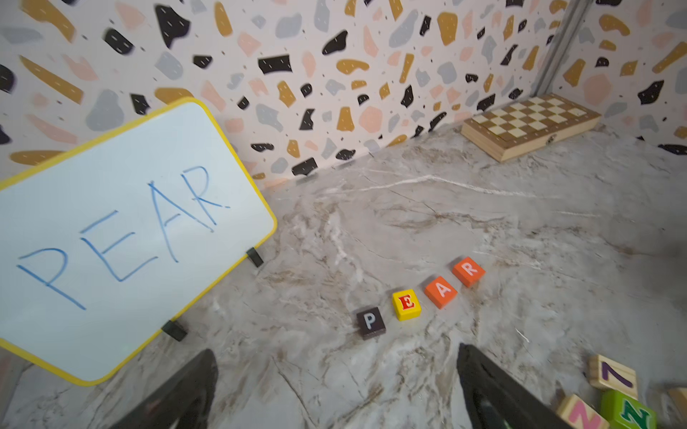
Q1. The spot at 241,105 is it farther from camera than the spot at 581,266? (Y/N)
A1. Y

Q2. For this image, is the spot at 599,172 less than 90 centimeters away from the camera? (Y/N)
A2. Y

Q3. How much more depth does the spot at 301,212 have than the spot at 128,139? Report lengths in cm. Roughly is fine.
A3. 19 centimeters

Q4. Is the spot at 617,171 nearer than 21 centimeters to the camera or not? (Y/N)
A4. N

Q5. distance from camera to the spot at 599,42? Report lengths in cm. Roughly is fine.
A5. 54 centimeters

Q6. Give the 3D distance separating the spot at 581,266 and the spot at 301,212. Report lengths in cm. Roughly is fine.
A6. 44 centimeters

